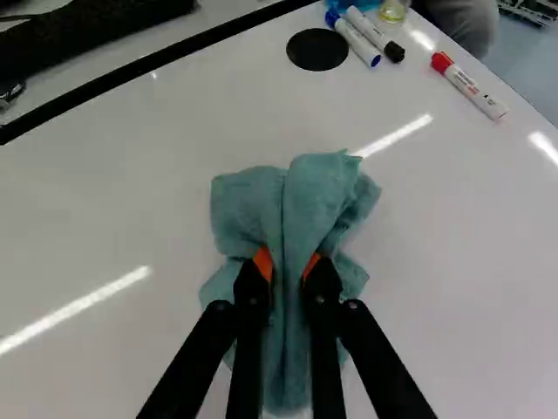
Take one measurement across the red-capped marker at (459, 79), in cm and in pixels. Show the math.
Actual size ≈ 12.3 cm
Endpoints: (432, 55), (502, 116)
Size in pixels = √((502 - 432)² + (116 - 55)²) = 93 px
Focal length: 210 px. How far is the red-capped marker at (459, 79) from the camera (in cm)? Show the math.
Distance = focal length × actual size / size in pixels = 210 × 12.3 / 93 = 27.8 cm
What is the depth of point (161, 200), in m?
0.23
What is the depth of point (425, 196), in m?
0.23
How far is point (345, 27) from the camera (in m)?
0.30
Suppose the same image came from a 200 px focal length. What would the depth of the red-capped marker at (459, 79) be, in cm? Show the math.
Distance = focal length × actual size / size in pixels = 200 × 12.3 / 93 = 26.5 cm
